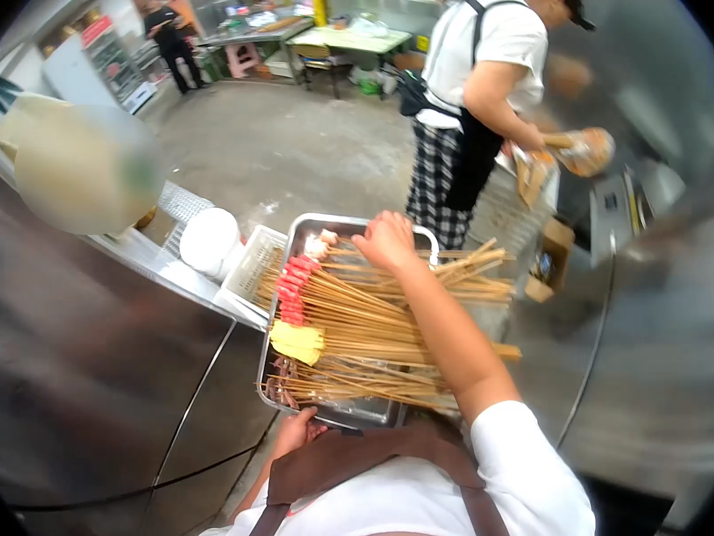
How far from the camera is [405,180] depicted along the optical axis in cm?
163.8

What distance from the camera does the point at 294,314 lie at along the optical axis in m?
0.448

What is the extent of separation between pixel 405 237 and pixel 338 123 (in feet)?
6.059

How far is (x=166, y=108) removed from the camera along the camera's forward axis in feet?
7.246

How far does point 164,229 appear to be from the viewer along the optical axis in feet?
5.652

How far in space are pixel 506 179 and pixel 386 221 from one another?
3.214 ft

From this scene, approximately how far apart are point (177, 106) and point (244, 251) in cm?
239.5

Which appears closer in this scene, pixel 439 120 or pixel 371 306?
pixel 371 306

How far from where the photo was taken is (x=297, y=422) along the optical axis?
41.8cm

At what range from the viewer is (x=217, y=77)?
2.463 metres

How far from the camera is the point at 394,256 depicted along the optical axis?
405mm

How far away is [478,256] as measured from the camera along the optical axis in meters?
0.424

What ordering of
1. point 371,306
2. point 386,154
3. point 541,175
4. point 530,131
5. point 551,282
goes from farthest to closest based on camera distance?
point 386,154 > point 551,282 > point 541,175 > point 530,131 > point 371,306

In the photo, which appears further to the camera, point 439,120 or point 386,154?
point 386,154

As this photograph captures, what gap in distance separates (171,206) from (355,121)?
159.7 cm

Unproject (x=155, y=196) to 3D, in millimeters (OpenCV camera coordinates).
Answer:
(-1738, -619, 1862)

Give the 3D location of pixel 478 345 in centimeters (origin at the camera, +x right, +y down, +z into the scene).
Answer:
(15.4, 9.8, 31.6)

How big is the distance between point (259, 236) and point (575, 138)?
140.6 centimetres

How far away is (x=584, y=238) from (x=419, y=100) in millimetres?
1137

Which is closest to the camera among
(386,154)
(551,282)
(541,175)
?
(541,175)

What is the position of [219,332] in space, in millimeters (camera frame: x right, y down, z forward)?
(-297, 139, 535)

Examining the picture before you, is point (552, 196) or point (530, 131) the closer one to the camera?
point (530, 131)

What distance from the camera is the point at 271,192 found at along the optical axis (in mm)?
1767
